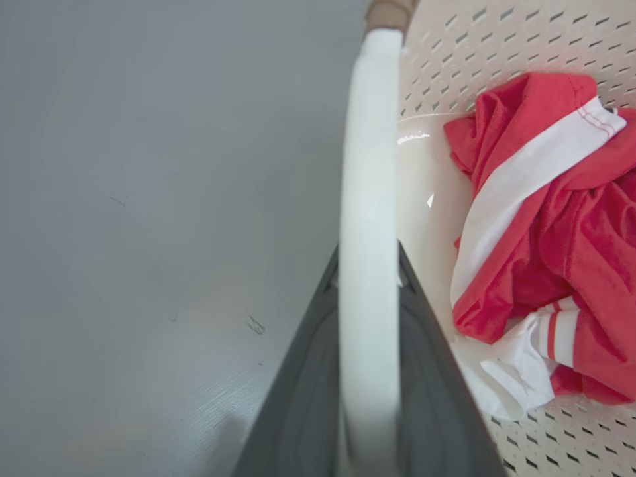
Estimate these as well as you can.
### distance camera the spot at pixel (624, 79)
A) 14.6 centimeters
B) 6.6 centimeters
A

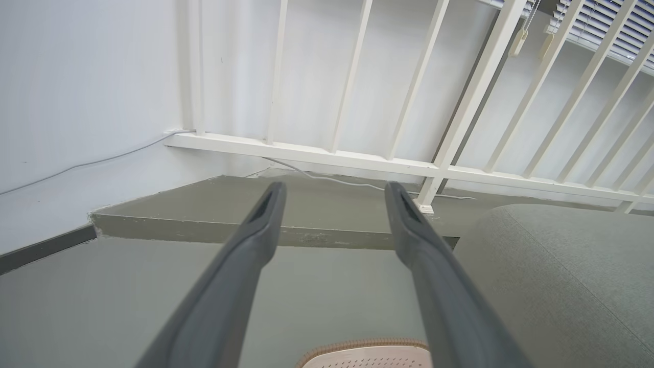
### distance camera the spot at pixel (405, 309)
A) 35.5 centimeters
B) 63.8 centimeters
B

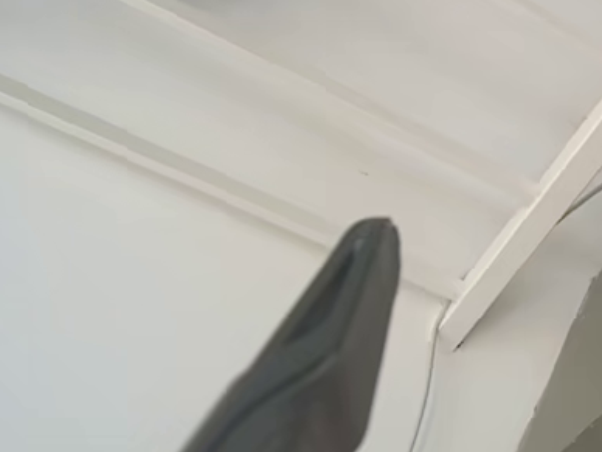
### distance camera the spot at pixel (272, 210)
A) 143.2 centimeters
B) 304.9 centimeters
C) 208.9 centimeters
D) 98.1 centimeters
D

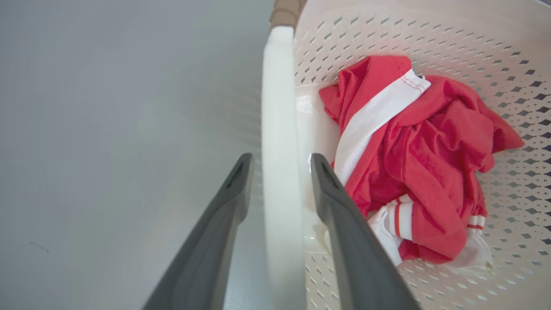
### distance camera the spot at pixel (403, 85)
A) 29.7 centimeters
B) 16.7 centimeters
B

